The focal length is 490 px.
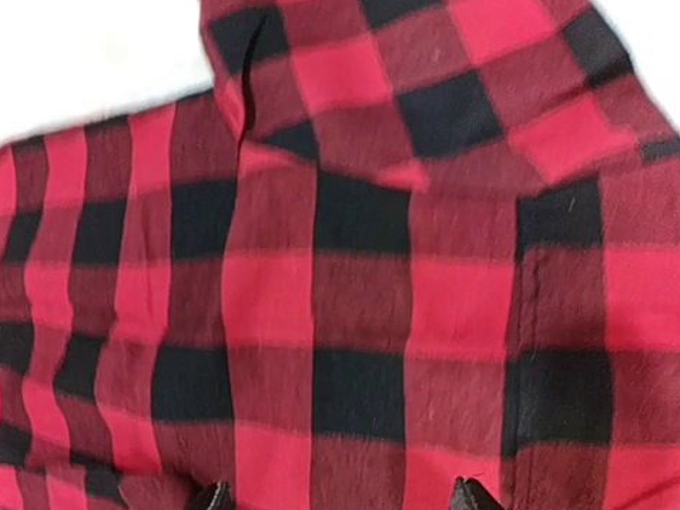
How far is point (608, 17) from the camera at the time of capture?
0.17m

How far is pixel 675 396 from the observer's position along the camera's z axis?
13.6 centimetres

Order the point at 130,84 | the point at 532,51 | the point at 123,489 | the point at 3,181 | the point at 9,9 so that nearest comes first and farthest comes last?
1. the point at 532,51
2. the point at 123,489
3. the point at 130,84
4. the point at 3,181
5. the point at 9,9

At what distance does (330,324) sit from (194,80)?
147mm

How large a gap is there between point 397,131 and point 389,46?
0.140ft

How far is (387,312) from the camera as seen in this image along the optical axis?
0.18 meters

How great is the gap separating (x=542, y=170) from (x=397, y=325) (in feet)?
0.26

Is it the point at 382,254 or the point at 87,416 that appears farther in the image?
the point at 87,416

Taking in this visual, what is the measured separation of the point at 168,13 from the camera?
0.832 ft

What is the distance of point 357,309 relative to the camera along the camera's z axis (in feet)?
0.62

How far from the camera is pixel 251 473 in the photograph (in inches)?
7.84

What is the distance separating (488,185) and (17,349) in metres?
0.29

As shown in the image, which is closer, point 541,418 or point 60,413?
point 541,418

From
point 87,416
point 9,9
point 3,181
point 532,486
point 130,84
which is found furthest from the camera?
point 9,9

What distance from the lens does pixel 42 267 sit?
257mm

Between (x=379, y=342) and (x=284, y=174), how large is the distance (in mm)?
81

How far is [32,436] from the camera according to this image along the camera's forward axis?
0.25 m

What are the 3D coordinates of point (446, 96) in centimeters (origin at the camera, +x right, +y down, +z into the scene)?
(4.4, -6.5, 19.0)

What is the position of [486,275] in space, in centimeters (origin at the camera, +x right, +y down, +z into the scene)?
(5.3, 0.7, 17.0)

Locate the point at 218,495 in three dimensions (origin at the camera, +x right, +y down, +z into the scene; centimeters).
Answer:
(-2.3, 4.7, 8.5)

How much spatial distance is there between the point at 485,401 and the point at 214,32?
0.20m

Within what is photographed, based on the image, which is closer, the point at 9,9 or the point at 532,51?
the point at 532,51

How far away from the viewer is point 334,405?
0.618 ft
